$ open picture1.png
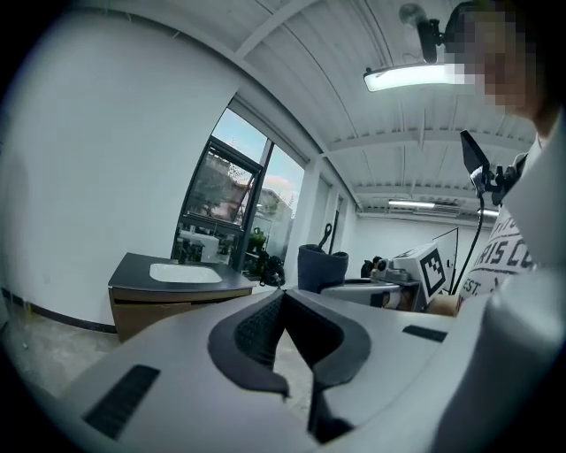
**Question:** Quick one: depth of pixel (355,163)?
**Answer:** about 8.2 feet

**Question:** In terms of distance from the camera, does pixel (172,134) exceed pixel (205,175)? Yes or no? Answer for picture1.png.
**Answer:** no

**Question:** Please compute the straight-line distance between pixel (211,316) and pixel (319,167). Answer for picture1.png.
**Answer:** about 8.7 feet

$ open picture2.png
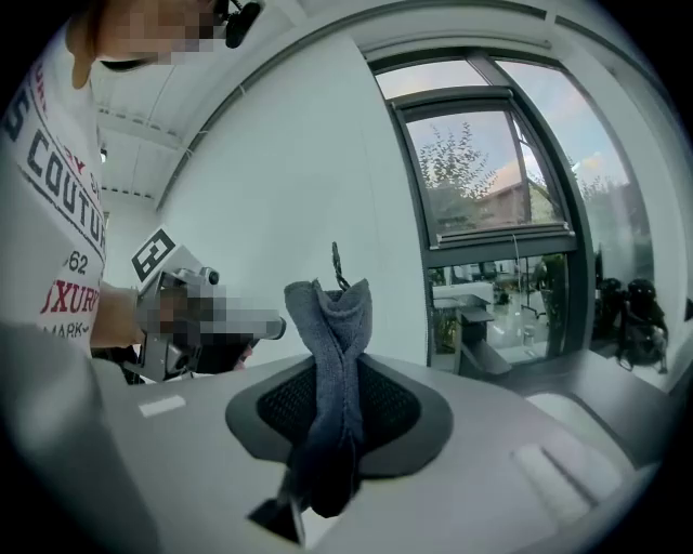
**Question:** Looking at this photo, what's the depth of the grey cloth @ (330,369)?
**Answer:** about 0.3 feet

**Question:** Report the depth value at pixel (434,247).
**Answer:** about 2.0 feet

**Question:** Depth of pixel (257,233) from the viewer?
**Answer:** about 2.1 feet

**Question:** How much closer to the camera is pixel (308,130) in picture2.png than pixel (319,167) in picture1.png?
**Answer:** 6.0 feet

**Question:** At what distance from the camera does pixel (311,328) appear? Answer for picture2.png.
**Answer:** about 0.3 feet

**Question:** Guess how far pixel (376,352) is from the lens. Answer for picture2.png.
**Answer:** about 1.3 feet

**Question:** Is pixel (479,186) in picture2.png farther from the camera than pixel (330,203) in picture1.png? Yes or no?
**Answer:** no

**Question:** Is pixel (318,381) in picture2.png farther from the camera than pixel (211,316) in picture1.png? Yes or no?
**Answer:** yes

